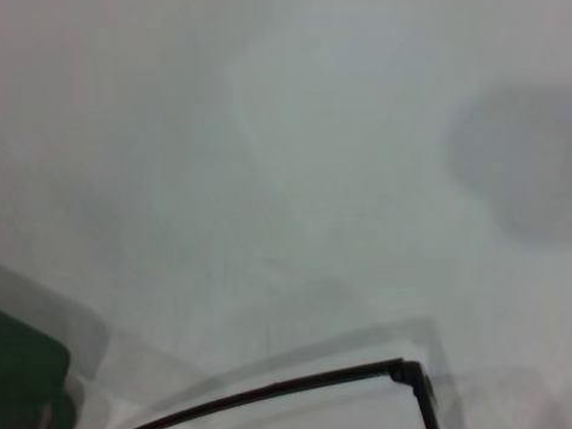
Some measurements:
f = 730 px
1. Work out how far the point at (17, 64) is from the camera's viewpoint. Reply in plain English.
Maybe 32.1 cm.
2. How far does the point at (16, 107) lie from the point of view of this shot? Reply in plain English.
It's about 31.5 cm away.
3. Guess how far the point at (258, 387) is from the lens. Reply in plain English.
I'd estimate 25.7 cm.
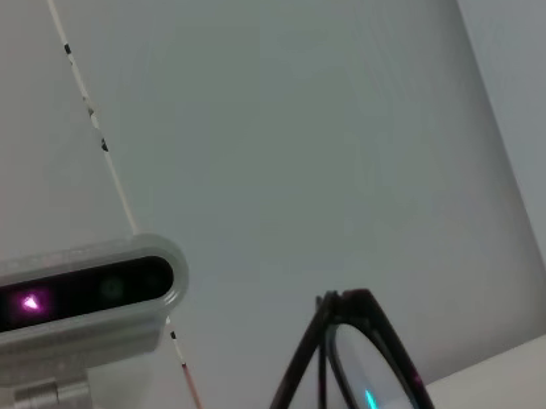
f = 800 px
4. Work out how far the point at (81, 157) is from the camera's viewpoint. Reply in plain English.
Maybe 71.0 cm.
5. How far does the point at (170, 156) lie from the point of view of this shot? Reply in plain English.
It's about 73.2 cm away.
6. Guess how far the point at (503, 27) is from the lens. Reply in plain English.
I'd estimate 74.1 cm.
